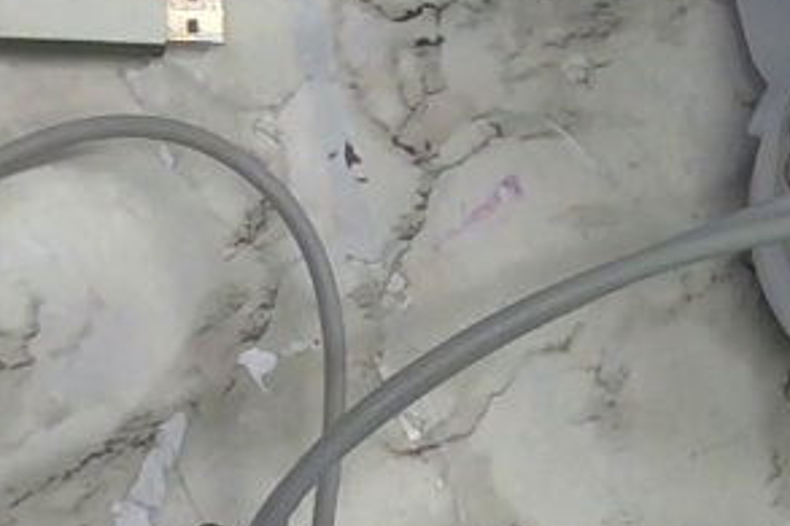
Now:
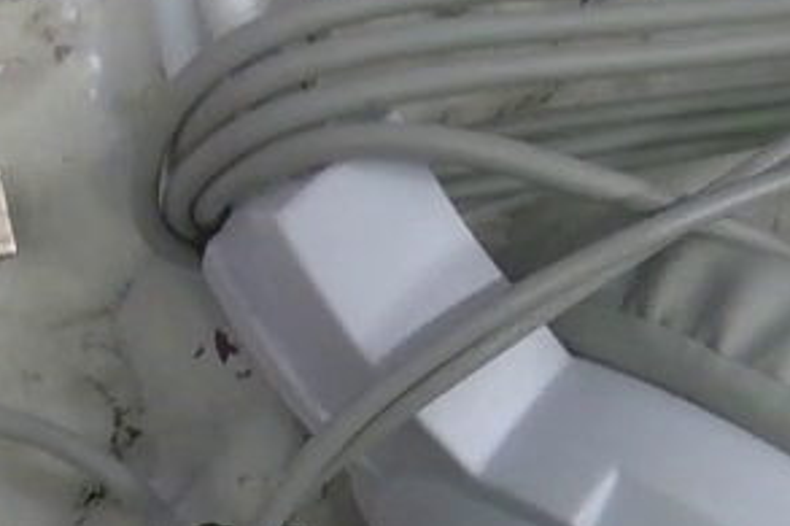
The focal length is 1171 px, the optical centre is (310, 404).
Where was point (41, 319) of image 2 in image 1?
[227, 102]
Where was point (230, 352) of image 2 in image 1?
[354, 161]
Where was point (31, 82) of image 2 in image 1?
out of view
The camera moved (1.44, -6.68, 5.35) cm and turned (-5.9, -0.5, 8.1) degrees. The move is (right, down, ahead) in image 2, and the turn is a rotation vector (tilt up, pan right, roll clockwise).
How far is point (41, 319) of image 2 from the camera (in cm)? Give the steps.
Match in image 1: (227, 102)
Lens distortion: small
Corrected for the turn = (227, 102) rotated by (5.9, 0.5, -8.1) degrees = (183, -15)
Disparity in y = -15 − 319 = -334 px
Pixels from centre = -15 − 404 = -419 px
Depth = (focal length × move down − pixels from centre × move ahead) ÷ disparity = (1171 × (-6.68) − (-419) × 5.35) ÷ (-334) = (-7822.28 − (-2241.65)) ÷ (-334) = -5580.63 ÷ (-334) = 16.7 cm
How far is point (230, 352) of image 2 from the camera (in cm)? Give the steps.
Match in image 1: (354, 161)
Lens distortion: small
Corrected for the turn = (354, 161) rotated by (5.9, 0.5, -8.1) degrees = (321, 28)
Disparity in y = 28 − 352 = -324 px
Pixels from centre = 28 − 404 = -376 px
Depth = (focal length × move down − pixels from centre × move ahead) ÷ disparity = (1171 × (-6.68) − (-376) × 5.35) ÷ (-324) = (-7822.28 − (-2011.6)) ÷ (-324) = -5810.68 ÷ (-324) = 17.9 cm
